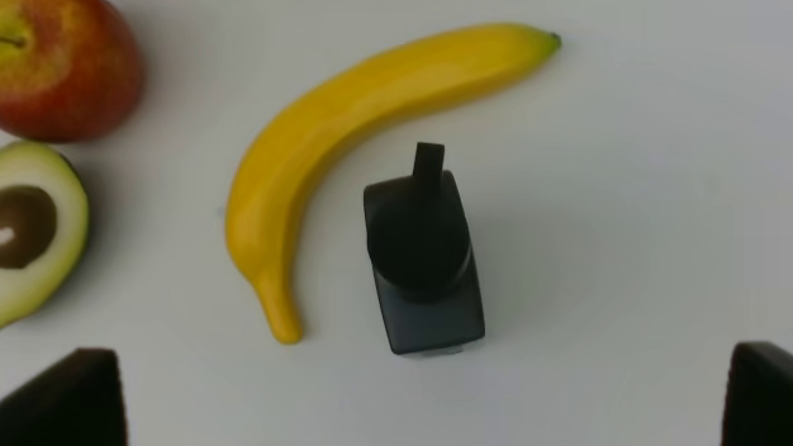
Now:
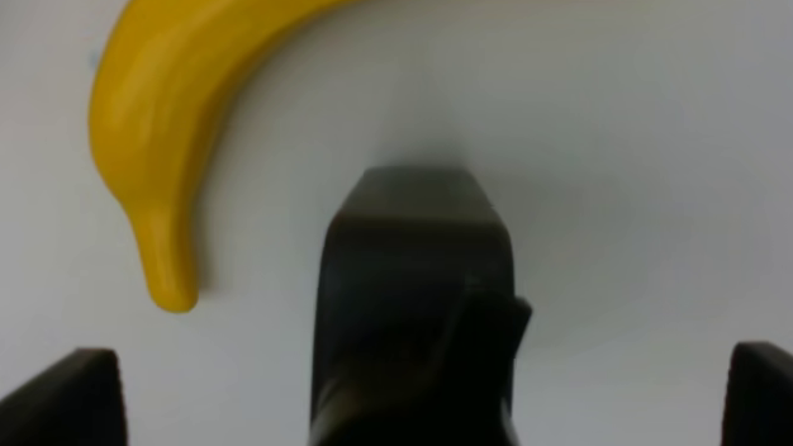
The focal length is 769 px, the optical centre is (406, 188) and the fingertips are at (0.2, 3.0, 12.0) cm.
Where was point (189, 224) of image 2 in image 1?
[289, 286]
